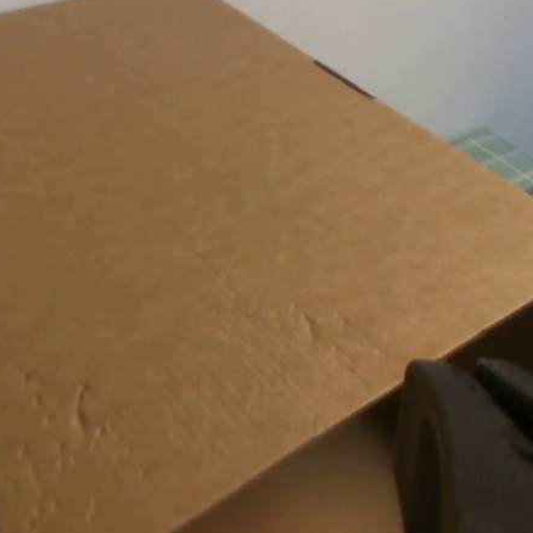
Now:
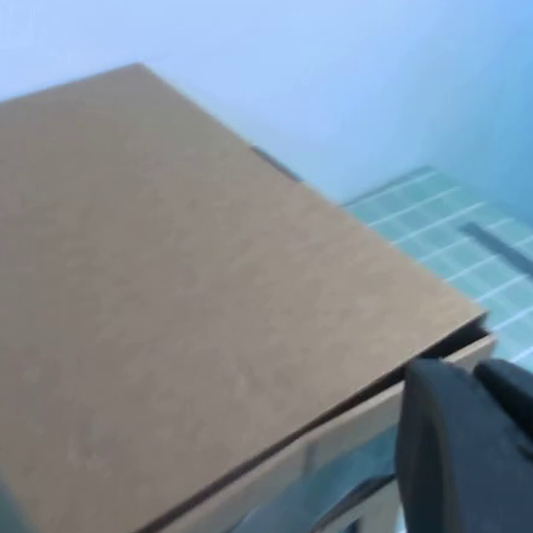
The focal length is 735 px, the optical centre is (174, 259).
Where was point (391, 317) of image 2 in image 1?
[494, 252]
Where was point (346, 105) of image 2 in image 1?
[384, 43]
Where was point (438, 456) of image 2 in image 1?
on the gripper
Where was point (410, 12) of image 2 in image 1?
out of view
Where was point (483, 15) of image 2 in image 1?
out of view
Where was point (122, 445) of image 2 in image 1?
[136, 415]
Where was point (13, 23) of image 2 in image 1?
out of view
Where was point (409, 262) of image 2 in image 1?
[508, 187]
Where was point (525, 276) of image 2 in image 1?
out of view
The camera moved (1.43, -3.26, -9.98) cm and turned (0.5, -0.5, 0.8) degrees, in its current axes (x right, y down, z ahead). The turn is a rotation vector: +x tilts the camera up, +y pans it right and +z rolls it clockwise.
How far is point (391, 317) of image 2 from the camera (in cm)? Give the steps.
In image 1: (494, 252)
Lens distortion: small
Corrected for the turn = (494, 252) rotated by (-0.5, 0.5, -0.8) degrees = (502, 254)
Shift in x = 502 - 391 = 111 px
Pixels from centre = 502 - 174 = 328 px
Depth = (focal length × move right - pixels from centre × move ahead) / shift = (735 × 1.43 - 328 × (-9.98)) / 111 = (1051.05 - (-3273.44)) / 111 = 4324.49 / 111 = 39.0 cm
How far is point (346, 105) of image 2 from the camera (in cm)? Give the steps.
In image 1: (384, 43)
Lens distortion: small
Corrected for the turn = (384, 43) rotated by (-0.5, 0.5, -0.8) degrees = (387, 46)
Shift in y = 46 - 105 = -59 px
Pixels from centre = 46 - 259 = -213 px
Depth = (focal length × move down - pixels from centre × move ahead) / shift = (735 × (-3.26) - (-213) × (-9.98)) / (-59) = (-2396.1 - 2125.74) / (-59) = -4521.84 / (-59) = 76.6 cm
